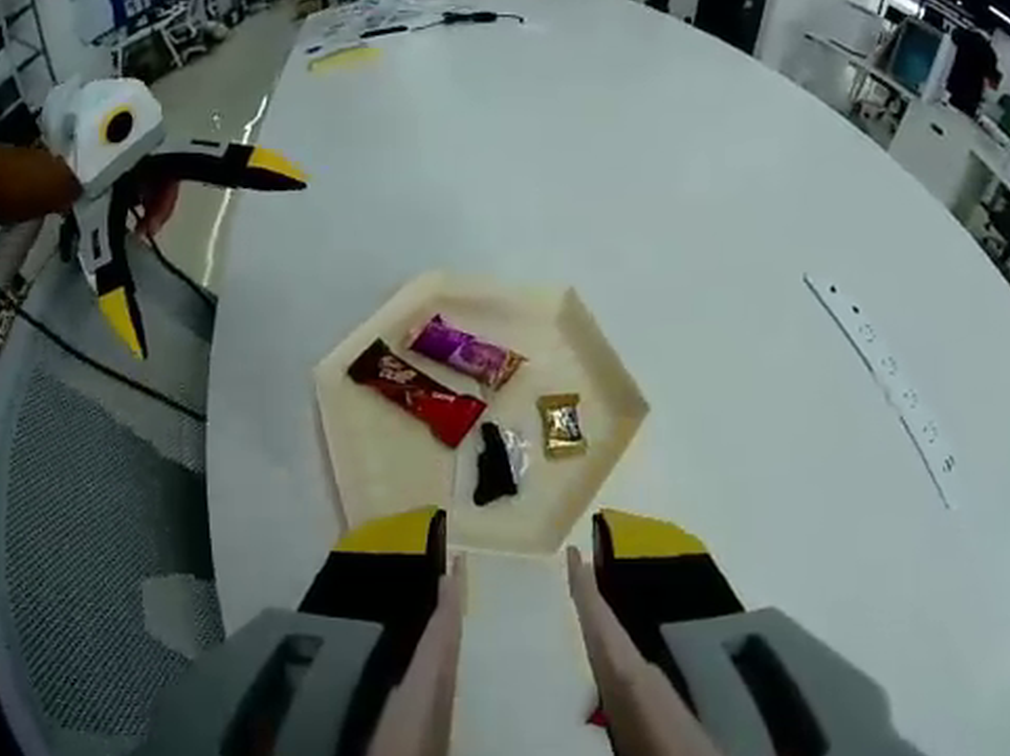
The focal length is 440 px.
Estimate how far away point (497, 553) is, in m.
0.237
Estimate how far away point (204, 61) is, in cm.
359.9
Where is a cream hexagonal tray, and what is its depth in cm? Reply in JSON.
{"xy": [384, 482], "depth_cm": 26.1}
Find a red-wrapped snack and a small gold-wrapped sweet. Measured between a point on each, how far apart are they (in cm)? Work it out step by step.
Red-wrapped snack: at (420, 394), depth ≈ 28.6 cm
Small gold-wrapped sweet: at (560, 424), depth ≈ 28.4 cm
Offset in the image plane ≈ 9.5 cm
Depth offset = 28.6 - 28.4 = 0.2 cm
Distance = sqrt(offset in the image plane^2 + depth offset^2) = sqrt(9.5^2 + 0.2^2) = 9.5 cm
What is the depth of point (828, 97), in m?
2.097
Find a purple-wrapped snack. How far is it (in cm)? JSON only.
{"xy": [466, 352], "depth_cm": 30.3}
